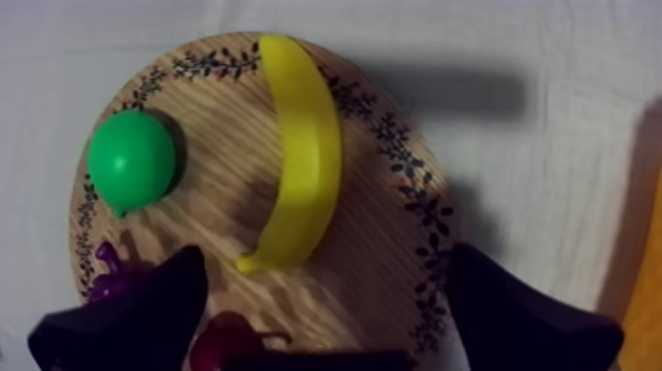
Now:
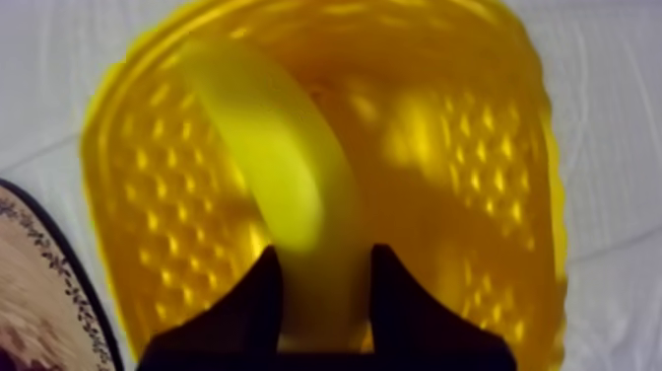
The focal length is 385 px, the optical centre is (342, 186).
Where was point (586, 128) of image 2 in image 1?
out of view
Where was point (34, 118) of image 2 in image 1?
[438, 15]
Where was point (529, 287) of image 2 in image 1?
out of view
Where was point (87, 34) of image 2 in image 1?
out of view
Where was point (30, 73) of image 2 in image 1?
out of view
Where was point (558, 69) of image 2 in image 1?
out of view
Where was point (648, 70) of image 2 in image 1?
out of view
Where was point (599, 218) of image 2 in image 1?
out of view
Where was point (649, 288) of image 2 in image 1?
out of view
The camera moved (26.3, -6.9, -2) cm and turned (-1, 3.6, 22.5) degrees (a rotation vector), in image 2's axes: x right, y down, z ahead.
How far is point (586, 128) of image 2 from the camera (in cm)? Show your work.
In image 1: out of view, so can't triangulate
Depth ≈ 21.8 cm
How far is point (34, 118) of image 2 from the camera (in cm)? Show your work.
In image 1: (438, 15)
Lens distortion: too large to triangulate
Depth ≈ 24.6 cm
